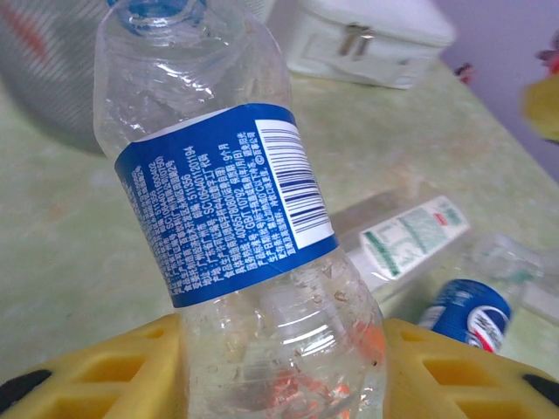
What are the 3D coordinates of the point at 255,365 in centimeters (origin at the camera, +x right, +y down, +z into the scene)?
(-0.5, 3.3, 7.2)

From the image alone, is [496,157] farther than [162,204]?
Yes

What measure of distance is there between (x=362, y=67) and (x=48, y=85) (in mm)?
358

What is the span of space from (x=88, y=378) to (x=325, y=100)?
432mm

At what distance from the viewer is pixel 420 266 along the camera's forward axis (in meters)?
0.27

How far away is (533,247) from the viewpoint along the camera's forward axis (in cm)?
43.5

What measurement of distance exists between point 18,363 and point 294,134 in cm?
22.4

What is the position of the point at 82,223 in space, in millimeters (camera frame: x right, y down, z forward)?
(-149, 10, 258)

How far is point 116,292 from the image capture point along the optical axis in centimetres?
24.1

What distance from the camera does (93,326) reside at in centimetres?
22.5

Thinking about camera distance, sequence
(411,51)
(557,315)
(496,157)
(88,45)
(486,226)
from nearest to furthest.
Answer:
(88,45), (557,315), (486,226), (411,51), (496,157)

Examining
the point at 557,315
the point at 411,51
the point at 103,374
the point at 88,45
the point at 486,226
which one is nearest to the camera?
the point at 103,374

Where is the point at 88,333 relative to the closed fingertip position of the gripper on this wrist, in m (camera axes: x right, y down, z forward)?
(-0.126, 0.051, 0.127)

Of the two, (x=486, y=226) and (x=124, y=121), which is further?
(x=486, y=226)

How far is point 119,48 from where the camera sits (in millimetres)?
85

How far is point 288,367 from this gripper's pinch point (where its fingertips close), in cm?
2.3

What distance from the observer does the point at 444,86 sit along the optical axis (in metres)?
0.59

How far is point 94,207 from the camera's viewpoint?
0.878 feet

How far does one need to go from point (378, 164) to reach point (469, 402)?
38.2cm

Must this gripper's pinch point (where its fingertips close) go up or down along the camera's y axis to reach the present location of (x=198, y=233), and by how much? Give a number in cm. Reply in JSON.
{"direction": "up", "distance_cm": 2.4}

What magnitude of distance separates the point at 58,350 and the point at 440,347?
0.23 m

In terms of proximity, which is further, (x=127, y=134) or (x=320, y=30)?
(x=320, y=30)

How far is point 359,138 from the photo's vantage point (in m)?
0.43

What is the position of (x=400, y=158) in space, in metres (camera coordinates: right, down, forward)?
(0.154, -0.065, 0.437)

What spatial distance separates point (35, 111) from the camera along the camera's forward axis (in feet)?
0.89

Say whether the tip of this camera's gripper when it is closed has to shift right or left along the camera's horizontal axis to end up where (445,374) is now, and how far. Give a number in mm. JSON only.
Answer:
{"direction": "right", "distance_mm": 30}

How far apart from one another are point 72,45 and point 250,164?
7.73 inches
